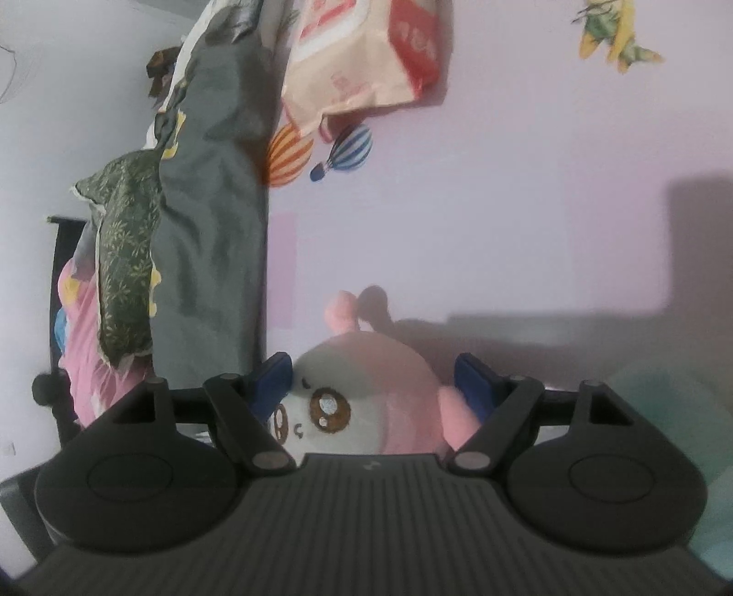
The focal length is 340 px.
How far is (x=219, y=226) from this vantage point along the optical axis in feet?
0.883

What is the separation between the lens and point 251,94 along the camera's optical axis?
10.37 inches

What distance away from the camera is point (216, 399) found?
0.254ft

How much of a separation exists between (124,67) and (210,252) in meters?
2.639

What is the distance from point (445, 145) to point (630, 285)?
12.4 centimetres

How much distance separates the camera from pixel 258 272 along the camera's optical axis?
10.52 inches

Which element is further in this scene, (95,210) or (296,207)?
(95,210)

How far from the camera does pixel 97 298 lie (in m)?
0.374

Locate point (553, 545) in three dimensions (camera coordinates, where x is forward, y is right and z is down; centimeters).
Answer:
(3.5, 2.7, 3.9)

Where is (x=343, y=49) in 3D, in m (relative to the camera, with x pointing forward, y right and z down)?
(0.174, -0.018, -0.144)

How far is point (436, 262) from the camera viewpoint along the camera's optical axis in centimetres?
18.1

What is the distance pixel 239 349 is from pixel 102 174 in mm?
538

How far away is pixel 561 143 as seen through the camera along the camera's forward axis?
136 millimetres

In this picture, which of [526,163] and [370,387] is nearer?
[370,387]

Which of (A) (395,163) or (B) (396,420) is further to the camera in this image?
(A) (395,163)

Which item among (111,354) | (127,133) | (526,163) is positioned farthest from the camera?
(127,133)

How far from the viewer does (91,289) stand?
520 mm

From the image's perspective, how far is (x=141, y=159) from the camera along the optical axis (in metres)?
0.485

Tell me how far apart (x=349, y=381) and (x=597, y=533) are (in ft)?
0.311

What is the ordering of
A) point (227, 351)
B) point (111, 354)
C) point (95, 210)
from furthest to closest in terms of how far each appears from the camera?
point (95, 210) > point (111, 354) > point (227, 351)

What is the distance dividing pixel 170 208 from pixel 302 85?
0.181m

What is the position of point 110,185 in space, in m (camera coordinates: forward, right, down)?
(0.472, -0.476, -0.179)
